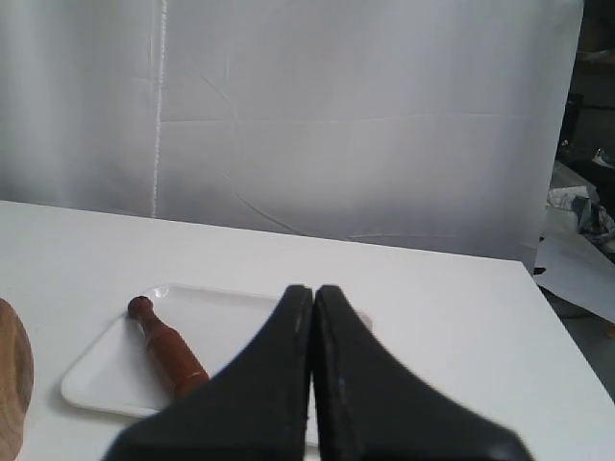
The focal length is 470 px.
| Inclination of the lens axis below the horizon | 23 deg |
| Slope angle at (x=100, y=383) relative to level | 1 deg |
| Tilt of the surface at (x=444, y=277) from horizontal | 0 deg |
